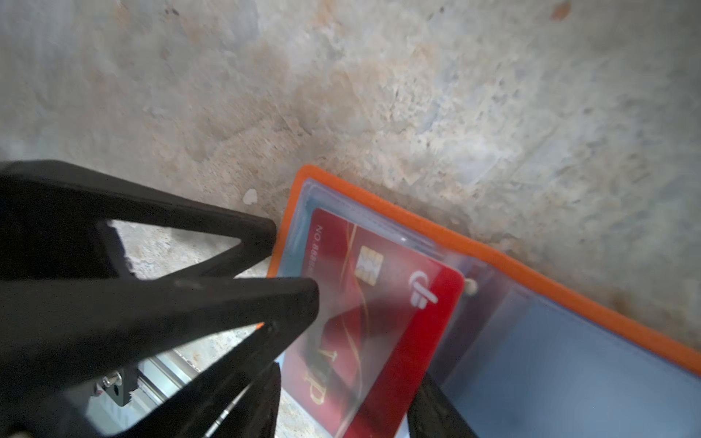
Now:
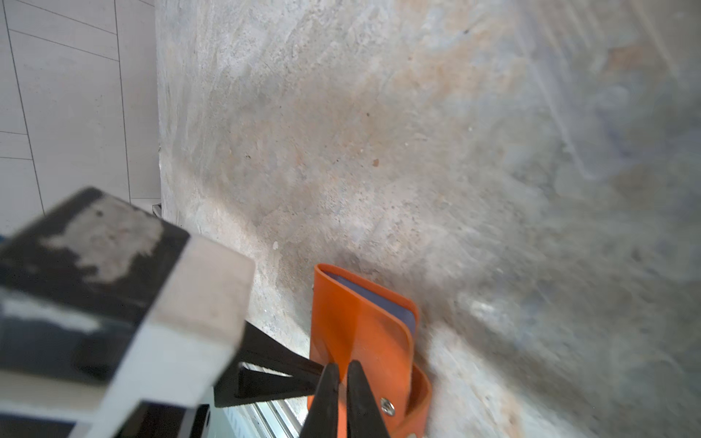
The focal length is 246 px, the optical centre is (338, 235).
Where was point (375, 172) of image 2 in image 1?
[555, 35]
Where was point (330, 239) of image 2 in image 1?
[400, 180]
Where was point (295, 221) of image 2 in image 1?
[306, 148]
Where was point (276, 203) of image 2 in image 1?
[254, 114]
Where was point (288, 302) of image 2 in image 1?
hidden
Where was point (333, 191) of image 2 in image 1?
[421, 82]
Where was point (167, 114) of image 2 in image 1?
out of view
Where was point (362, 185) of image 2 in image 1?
[508, 65]
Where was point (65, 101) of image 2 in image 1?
out of view
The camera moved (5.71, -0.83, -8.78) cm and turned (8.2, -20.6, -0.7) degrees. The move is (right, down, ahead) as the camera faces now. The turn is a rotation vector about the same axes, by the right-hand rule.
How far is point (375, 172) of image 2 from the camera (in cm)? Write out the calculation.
Match in image 1: (555, 35)
Lens distortion: small, but non-square pixels can throw off triangulation
Depth: about 13.4 cm
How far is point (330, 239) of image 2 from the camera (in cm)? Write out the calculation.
Match in image 1: (400, 180)
Lens distortion: small
Corrected for the turn = (400, 180) rotated by (-8.2, 20.6, 0.7) degrees = (506, 211)
Disparity in x = 506 - 330 = 176 px
Pixels from centre = 506 - 338 = 168 px
Depth = (focal length * move right - pixels from centre * move ahead) / disparity = (246 * 5.71 - 168 * (-8.78)) / 176 = (1404.66 - (-1475.04)) / 176 = 2879.7 / 176 = 16.4 cm
